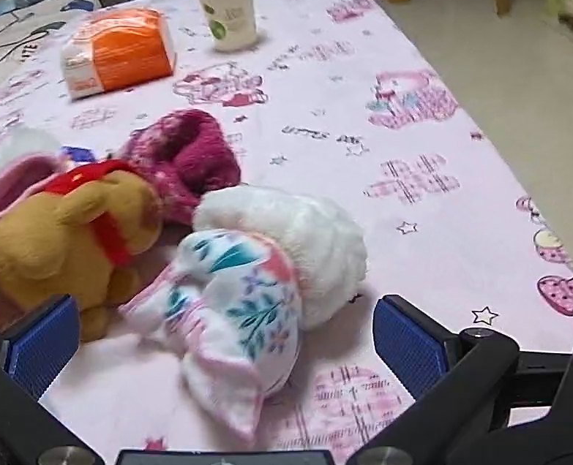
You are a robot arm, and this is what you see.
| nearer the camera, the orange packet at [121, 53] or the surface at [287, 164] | the surface at [287, 164] |
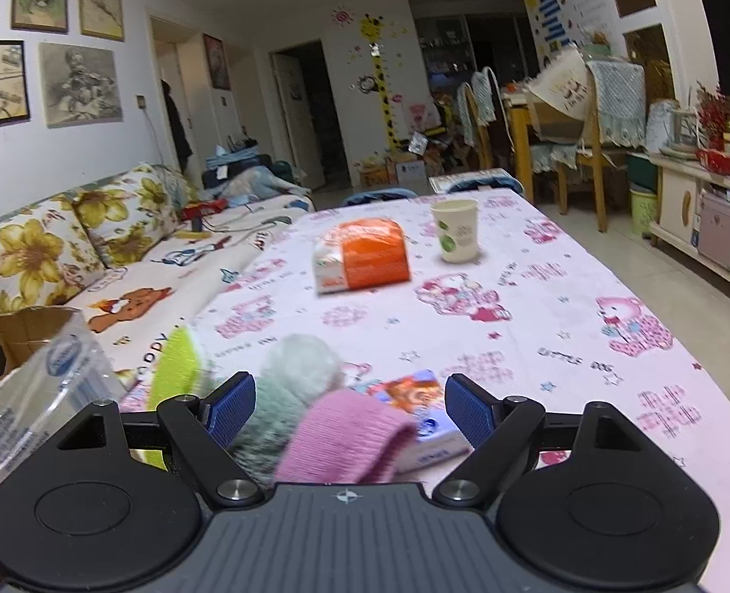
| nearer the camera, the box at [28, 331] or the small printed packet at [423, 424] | the small printed packet |
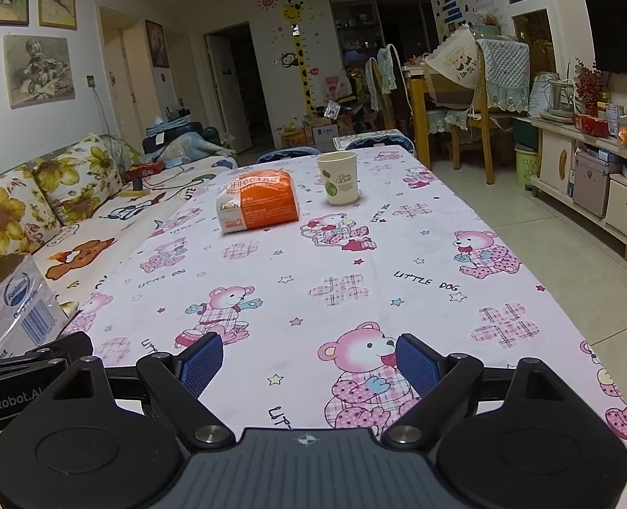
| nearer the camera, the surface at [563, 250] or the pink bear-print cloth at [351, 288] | the pink bear-print cloth at [351, 288] |
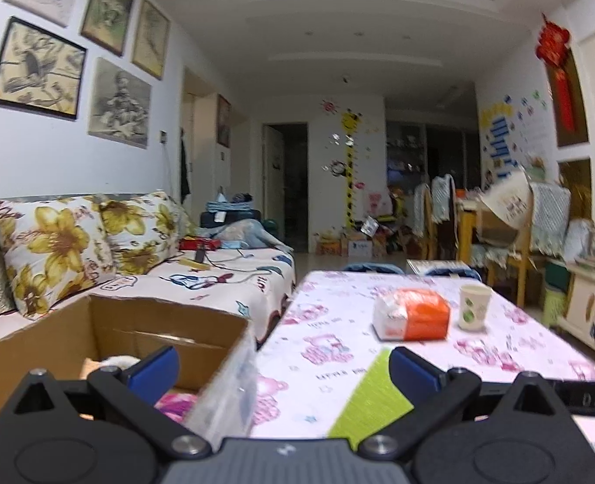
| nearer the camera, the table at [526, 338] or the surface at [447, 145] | the table at [526, 338] |
